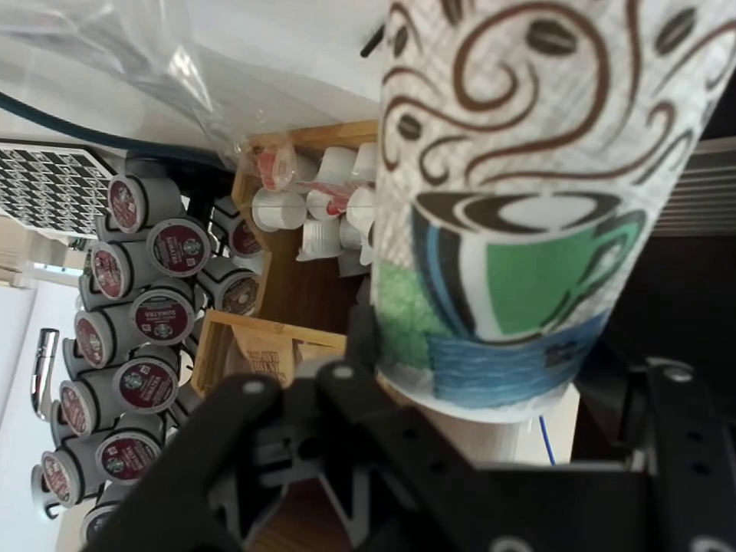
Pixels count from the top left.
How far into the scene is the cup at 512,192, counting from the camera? 0.095m.
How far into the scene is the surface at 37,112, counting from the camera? 0.345m.
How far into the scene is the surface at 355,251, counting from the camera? 0.445m.
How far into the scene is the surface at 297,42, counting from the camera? 0.260m.
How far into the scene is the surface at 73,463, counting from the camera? 0.473m.
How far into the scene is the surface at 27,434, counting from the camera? 2.708m.
